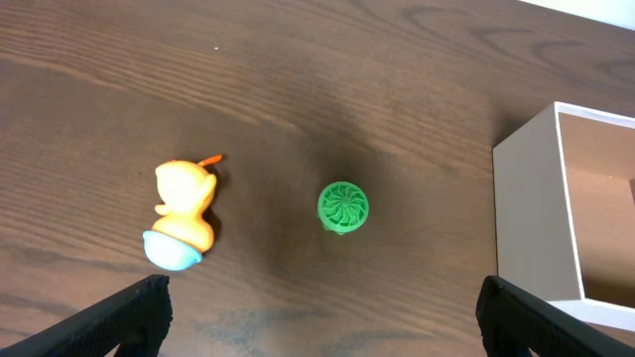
To grasp the green round toy located at (342, 201), what opening width is needed? [centimeters]
About 5.1 cm.
Estimate how far from the lens the green round toy located at (342, 201) is. [centimeters]
About 32.1 cm.
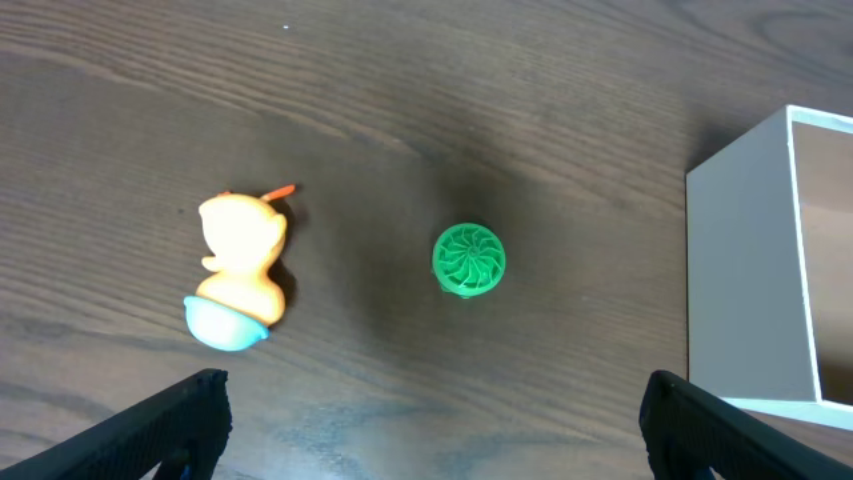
Estimate how far from the lens the yellow toy located at (235, 307) is. [centimeters]
About 26.2 cm.
